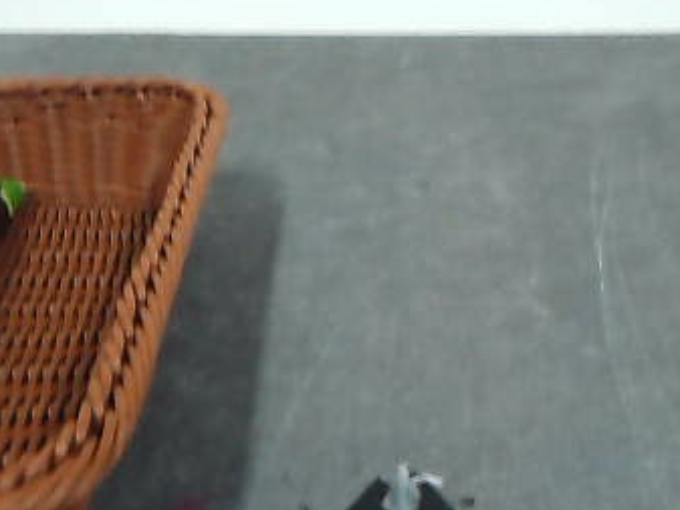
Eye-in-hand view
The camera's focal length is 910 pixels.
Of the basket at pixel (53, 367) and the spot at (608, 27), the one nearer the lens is the basket at pixel (53, 367).
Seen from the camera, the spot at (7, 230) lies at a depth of 42 centimeters.
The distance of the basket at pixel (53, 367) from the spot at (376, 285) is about 14 centimeters.
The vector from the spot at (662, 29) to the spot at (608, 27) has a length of 4 centimeters.
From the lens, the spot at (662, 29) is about 72 centimeters away.
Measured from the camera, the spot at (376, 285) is 40 centimeters away.
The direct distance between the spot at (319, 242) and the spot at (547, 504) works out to 19 centimeters.
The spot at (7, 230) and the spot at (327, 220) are 15 centimeters apart.
